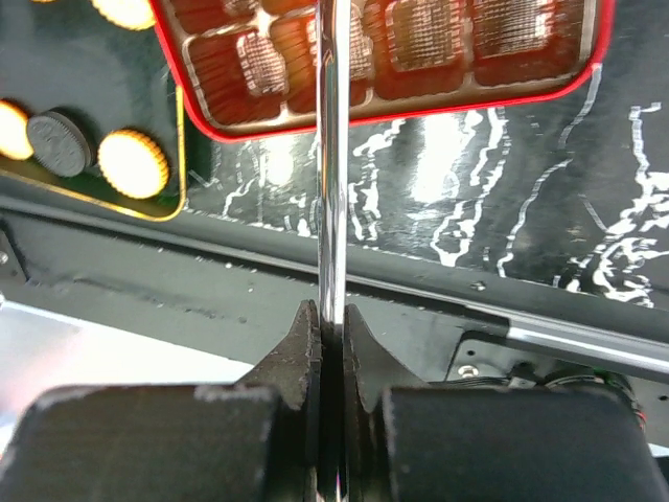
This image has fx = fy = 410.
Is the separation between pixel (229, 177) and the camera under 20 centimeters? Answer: No.
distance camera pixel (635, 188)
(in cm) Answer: 22.9 centimeters.
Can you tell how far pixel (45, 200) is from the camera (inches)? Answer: 14.3 inches.
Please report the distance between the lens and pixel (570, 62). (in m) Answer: 0.179 meters.
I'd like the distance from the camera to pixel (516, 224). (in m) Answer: 0.258 meters.
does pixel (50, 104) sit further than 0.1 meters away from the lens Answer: Yes.
